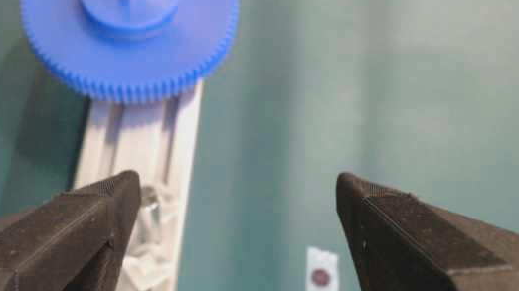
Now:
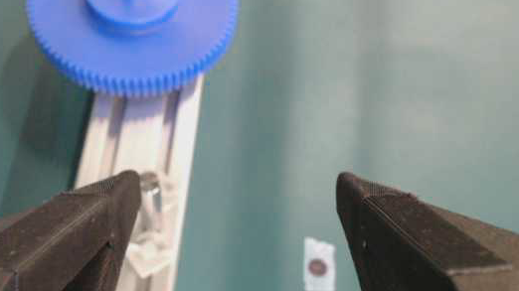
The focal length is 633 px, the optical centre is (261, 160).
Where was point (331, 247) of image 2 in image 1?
[334, 257]
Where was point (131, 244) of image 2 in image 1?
[130, 257]
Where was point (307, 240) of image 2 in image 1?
[310, 250]
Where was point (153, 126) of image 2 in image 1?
[152, 134]
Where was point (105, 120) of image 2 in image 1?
[103, 128]
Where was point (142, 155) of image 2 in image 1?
[141, 163]
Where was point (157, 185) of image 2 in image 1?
[155, 199]
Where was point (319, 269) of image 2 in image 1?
[322, 279]
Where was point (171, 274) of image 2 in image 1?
[171, 289]
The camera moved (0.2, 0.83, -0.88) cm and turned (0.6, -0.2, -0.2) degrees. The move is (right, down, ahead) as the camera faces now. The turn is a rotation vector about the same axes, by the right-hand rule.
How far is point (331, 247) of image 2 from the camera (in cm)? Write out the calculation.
Match in image 1: (334, 257)
Lens distortion: small
Corrected for the turn = (334, 257) rotated by (-0.6, 0.2, 0.2) degrees = (336, 264)
Disparity in y = 264 - 247 = 17 px
Pixels from centre = 264 - 160 = 104 px
Depth = (focal length * move down - pixels from centre * move ahead) / disparity = (633 * 0.83 - 104 * (-0.88)) / 17 = (525.39 - (-91.52)) / 17 = 616.91 / 17 = 36.3 cm
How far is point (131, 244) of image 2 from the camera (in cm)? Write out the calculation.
Match in image 1: (130, 257)
Lens distortion: small
Corrected for the turn = (130, 257) rotated by (-0.6, 0.2, 0.2) degrees = (132, 263)
Disparity in y = 263 - 244 = 19 px
Pixels from centre = 263 - 160 = 103 px
Depth = (focal length * move down - pixels from centre * move ahead) / disparity = (633 * 0.83 - 103 * (-0.88)) / 19 = (525.39 - (-90.64)) / 19 = 616.03 / 19 = 32.4 cm
